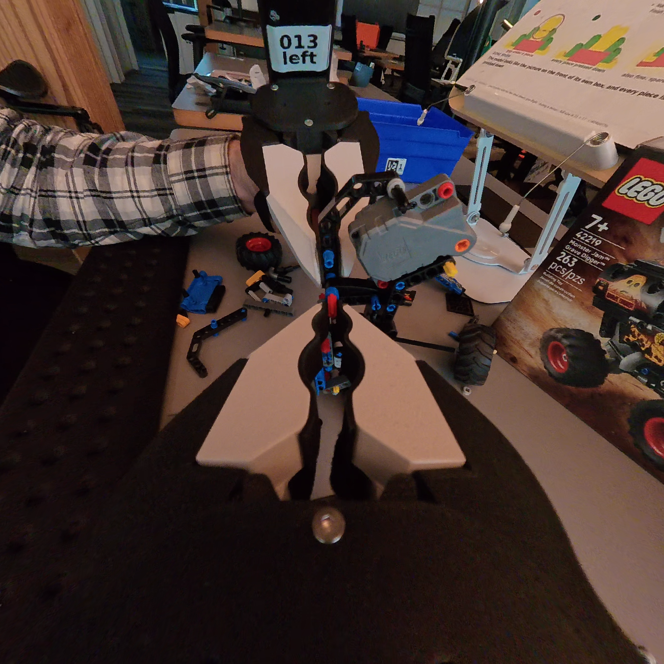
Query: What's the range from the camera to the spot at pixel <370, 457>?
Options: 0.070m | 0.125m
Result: 0.070m
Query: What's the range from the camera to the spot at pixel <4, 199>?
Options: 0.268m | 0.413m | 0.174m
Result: 0.268m
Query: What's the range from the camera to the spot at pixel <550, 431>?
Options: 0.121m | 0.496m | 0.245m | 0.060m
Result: 0.245m
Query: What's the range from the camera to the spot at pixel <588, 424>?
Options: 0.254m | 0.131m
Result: 0.254m
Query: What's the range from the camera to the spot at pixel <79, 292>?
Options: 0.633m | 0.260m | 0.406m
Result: 0.260m
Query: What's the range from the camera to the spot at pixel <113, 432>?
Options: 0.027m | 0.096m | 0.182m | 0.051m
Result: 0.182m
